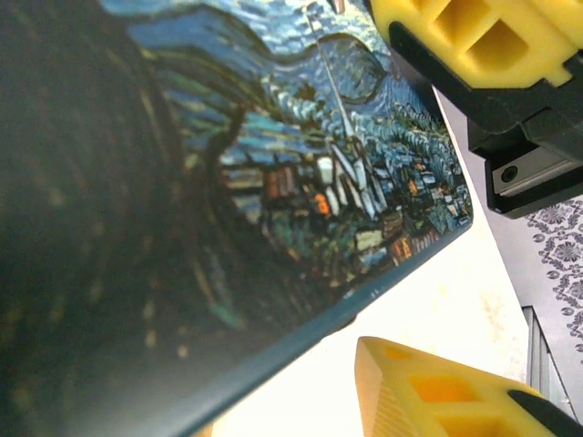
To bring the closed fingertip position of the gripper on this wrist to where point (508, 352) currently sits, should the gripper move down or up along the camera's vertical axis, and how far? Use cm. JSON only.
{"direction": "down", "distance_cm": 10.5}

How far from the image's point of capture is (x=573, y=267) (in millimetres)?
514

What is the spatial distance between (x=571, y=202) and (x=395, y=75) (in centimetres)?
55.6

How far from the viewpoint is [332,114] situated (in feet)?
0.203

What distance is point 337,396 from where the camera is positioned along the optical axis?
15.1cm

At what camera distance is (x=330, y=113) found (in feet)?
0.201

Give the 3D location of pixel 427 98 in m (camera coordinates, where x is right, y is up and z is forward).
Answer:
(0.039, 0.033, 0.097)

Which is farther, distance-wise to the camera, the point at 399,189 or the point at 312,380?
the point at 312,380

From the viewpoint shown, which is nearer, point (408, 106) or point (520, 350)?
point (408, 106)

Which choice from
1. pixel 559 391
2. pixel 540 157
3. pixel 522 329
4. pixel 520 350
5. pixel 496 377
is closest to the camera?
pixel 496 377

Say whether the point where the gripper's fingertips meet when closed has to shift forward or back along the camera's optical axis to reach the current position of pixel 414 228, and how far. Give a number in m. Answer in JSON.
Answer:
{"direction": "back", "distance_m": 0.022}

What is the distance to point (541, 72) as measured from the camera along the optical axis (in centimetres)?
7.5

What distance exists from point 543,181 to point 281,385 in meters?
0.109

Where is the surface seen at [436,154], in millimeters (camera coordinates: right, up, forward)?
(38, 17, 91)

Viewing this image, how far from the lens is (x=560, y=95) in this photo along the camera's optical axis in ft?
0.250

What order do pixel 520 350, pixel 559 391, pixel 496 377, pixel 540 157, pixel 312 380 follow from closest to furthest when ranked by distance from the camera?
pixel 496 377 → pixel 540 157 → pixel 312 380 → pixel 520 350 → pixel 559 391

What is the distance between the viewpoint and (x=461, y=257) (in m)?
0.346

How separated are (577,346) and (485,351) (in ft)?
1.138

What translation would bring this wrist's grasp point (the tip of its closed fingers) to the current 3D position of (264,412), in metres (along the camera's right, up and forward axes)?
(-0.008, -0.031, 0.027)

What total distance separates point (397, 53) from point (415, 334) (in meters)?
0.183

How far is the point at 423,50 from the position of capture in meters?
0.085

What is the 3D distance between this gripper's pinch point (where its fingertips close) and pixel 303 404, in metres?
0.055

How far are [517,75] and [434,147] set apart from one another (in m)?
0.023

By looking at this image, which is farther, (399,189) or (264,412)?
(264,412)

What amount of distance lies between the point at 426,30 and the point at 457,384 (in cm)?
7.7

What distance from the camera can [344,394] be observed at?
15.5 cm

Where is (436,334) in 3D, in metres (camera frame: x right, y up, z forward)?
(0.105, -0.078, 0.247)
